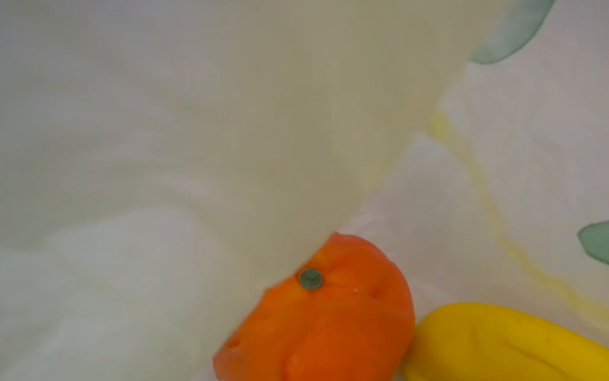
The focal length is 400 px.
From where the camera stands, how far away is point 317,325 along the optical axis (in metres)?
0.130

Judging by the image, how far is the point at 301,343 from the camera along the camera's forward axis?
0.127m

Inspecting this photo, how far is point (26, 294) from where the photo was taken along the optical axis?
0.194 meters

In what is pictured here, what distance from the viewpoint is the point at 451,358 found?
0.467ft

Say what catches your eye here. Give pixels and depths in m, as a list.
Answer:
- round orange fruit [324, 343]: 0.127 m

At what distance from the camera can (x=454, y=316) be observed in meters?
0.151

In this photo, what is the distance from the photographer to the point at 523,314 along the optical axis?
0.468 feet

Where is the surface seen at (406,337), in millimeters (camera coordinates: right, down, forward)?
(39, 52, 141)

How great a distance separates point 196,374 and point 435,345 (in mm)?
102

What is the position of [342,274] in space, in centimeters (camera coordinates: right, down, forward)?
(1.5, 3.0, 14.4)

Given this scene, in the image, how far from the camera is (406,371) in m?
0.162

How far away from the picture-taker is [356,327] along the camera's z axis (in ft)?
0.430
